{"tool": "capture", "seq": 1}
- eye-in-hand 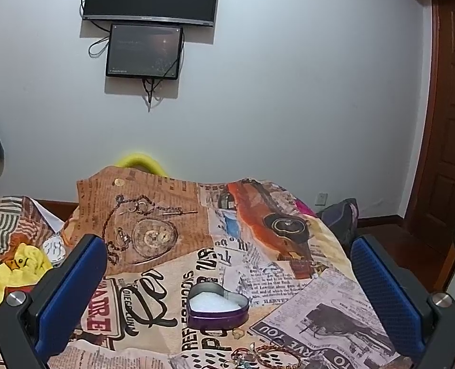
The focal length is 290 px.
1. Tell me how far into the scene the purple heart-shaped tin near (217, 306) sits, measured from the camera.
1.4 ft.
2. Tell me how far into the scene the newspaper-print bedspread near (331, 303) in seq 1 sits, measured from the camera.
1.5 ft.
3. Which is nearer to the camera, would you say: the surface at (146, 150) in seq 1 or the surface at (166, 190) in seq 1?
The surface at (166, 190) in seq 1.
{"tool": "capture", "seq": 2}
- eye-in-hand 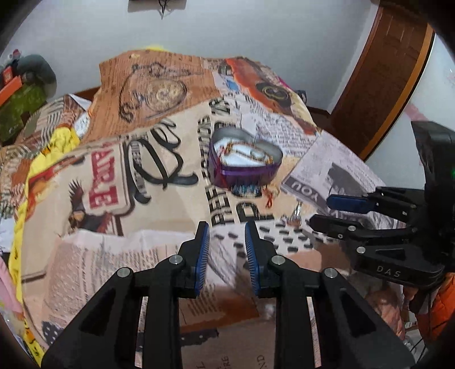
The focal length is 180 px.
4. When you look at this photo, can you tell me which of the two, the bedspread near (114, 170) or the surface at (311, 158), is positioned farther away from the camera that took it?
The surface at (311, 158).
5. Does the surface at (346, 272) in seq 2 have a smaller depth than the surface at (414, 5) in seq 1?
Yes.
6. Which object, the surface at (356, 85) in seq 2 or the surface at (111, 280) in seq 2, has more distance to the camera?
The surface at (356, 85) in seq 2.
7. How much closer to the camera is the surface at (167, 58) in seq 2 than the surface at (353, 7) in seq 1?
3.4 ft.
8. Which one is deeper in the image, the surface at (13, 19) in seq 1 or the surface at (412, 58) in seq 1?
The surface at (412, 58) in seq 1.
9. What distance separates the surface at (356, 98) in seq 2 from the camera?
4.7 ft.
